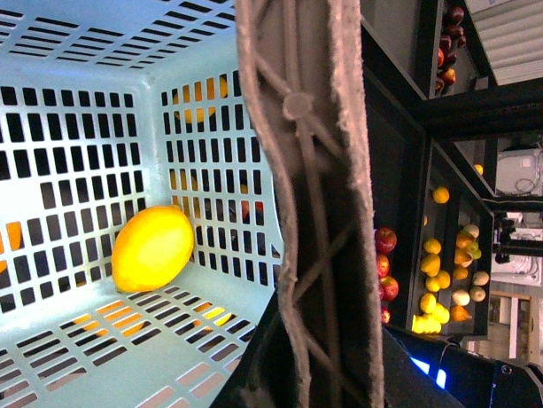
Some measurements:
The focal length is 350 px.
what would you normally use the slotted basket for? it's for holding and carrying things like groceries.
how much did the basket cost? i can't tell what it cost from a photo.
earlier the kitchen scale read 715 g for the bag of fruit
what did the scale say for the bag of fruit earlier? it read 715 g.
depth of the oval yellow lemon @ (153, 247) 310 mm
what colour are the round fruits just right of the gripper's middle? mostly red
